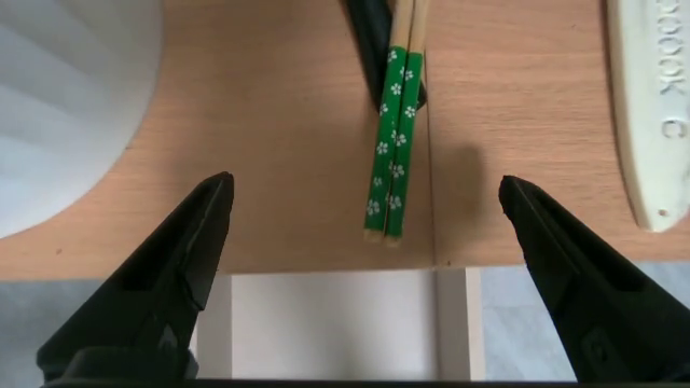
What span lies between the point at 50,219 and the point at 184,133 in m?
0.065

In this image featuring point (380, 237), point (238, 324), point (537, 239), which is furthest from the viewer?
point (238, 324)

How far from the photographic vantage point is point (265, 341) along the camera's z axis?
0.539 meters

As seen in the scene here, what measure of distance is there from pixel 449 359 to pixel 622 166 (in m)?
0.430

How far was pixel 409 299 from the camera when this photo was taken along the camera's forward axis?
53.8 cm

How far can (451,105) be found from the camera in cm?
14.7

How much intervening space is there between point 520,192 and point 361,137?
0.065m

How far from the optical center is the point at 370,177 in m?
0.147

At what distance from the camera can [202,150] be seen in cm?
14.6

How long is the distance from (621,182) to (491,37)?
0.081 m

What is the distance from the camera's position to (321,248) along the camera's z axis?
0.471ft

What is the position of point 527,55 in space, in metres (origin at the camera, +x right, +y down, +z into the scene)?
(0.078, -0.058, 0.148)

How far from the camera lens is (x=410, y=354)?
537mm

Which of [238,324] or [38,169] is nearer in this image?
[38,169]

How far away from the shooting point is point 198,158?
14.6cm

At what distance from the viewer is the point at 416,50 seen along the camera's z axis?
14.6 cm

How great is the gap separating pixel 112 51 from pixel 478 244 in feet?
0.532

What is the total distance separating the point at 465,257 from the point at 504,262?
0.051 feet

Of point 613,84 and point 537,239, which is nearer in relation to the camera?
point 537,239

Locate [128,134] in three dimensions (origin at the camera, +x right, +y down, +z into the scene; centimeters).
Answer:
(-8.9, -2.5, 14.5)

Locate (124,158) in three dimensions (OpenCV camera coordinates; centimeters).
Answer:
(-9.1, -1.4, 14.6)

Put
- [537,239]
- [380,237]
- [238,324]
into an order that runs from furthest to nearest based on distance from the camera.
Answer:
1. [238,324]
2. [380,237]
3. [537,239]

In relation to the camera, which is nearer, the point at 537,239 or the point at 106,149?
the point at 537,239
